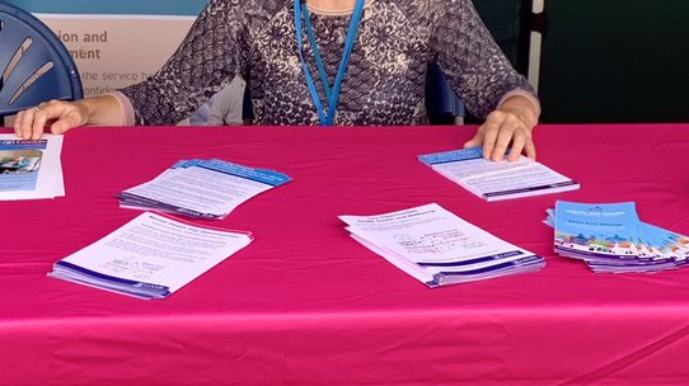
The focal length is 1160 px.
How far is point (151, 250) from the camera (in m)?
1.47
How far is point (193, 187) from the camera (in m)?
1.73
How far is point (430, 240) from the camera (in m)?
1.50
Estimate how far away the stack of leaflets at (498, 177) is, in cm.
180.9
